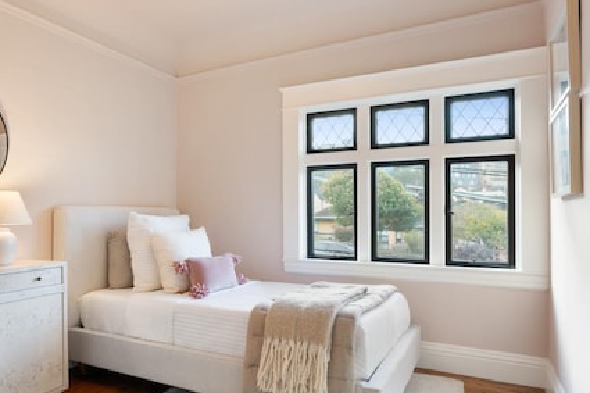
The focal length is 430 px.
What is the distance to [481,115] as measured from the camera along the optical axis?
332 cm

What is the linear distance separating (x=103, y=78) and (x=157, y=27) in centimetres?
80

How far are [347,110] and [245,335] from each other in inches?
83.9

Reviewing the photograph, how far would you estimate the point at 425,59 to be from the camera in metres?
3.39

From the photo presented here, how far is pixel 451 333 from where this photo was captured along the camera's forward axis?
323 centimetres

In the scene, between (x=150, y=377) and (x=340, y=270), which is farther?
(x=340, y=270)

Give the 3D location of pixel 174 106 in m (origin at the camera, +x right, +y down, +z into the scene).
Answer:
(-1.24, -0.91, 4.27)

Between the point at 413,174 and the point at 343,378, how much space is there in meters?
1.89

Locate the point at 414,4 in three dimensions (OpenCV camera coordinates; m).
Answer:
(0.90, -1.47, 3.44)

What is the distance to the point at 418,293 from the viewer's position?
3.34 meters

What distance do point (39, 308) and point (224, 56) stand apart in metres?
2.76

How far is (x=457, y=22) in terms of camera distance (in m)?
3.31

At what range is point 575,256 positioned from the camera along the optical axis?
2.19 m

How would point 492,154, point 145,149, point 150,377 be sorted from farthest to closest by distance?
1. point 145,149
2. point 492,154
3. point 150,377

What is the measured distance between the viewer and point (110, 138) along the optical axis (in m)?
3.50

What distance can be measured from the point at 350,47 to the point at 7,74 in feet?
8.44

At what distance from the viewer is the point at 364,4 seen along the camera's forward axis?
11.7ft

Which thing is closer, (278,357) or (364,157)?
(278,357)

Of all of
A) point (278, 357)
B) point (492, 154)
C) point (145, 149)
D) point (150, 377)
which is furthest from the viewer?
point (145, 149)

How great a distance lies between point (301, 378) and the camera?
2068mm

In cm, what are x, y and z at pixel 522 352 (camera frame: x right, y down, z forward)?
(153, 106, 304)

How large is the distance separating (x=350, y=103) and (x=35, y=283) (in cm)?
267

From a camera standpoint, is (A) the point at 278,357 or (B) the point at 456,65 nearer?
(A) the point at 278,357
